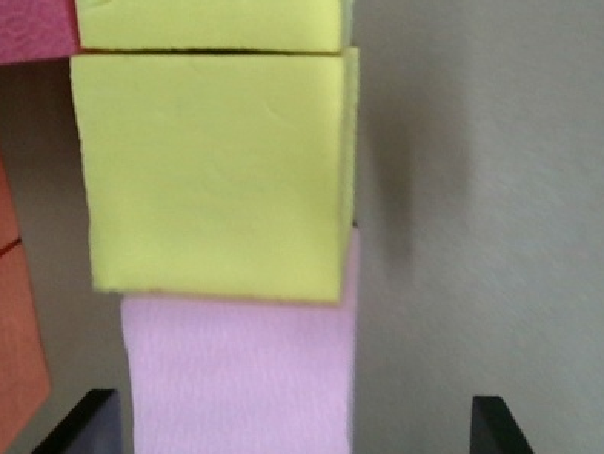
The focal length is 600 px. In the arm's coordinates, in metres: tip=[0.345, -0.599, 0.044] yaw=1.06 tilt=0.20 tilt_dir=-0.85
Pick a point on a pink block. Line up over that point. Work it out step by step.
Pink block: pixel (240, 397)
Spot straight below the gripper: (298, 423)
Error right in the picture ≈ -0.016 m
Error up in the picture ≈ 0.008 m
Picture right, in the arm's axes = (cos(yaw), sin(yaw)) = (cos(1.06), sin(1.06)) = (0.489, 0.872)
Picture up, in the arm's axes = (-sin(yaw), cos(yaw)) = (-0.872, 0.489)
Move = error right × picture right + error up × picture up = -0.016 × (0.489, 0.872) + 0.008 × (-0.872, 0.489) = (-0.015, -0.010) m
Goal = tip + move = (0.345, -0.599) + (-0.015, -0.010) = (0.330, -0.609) m
Distance to move = √((-0.015)² + (-0.010)²) = 0.018 m
Lined up already (within 0.02 m)? 0.018 < 0.02, so yes
